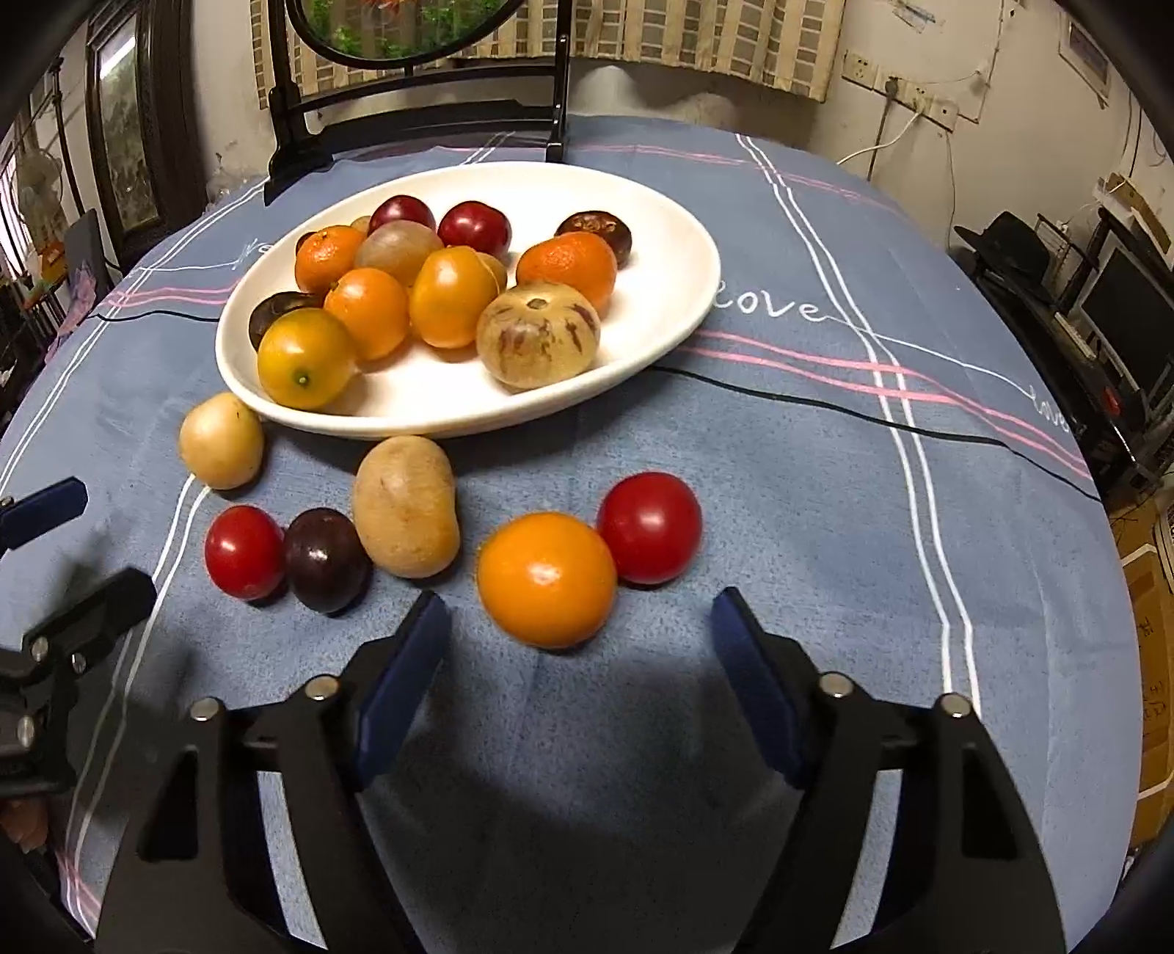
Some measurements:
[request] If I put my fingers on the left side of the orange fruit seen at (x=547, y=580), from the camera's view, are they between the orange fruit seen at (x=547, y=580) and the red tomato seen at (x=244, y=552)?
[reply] yes
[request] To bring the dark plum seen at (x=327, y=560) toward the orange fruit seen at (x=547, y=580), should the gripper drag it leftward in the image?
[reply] no
